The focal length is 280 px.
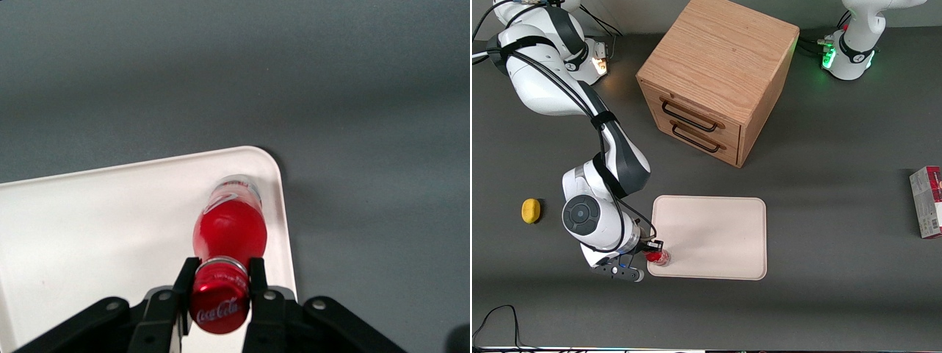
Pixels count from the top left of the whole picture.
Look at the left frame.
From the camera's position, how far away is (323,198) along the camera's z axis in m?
0.294

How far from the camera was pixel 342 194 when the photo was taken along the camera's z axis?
29.1cm

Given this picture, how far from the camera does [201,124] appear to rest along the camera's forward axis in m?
0.300

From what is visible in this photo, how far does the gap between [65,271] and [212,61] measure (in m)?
0.301

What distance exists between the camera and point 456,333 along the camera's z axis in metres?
0.292

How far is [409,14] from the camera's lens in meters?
0.265

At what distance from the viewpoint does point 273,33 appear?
281 millimetres

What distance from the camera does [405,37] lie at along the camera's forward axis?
0.877ft

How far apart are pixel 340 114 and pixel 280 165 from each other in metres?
0.078

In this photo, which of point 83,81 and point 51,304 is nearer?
point 83,81

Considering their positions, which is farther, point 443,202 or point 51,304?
point 51,304

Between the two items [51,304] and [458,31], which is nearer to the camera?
[458,31]

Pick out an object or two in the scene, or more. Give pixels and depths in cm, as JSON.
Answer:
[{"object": "bottle", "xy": [229, 228], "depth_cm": 16.6}, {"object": "tray", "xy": [96, 220], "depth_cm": 32.7}]

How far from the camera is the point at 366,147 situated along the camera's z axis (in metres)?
0.283

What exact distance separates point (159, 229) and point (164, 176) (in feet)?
0.196

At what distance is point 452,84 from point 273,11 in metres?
0.186

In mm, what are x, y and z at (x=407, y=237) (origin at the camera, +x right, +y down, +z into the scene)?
(173, 63, 288)

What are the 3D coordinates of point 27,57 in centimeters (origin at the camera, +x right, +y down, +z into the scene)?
(-23.7, -13.5, 31.5)
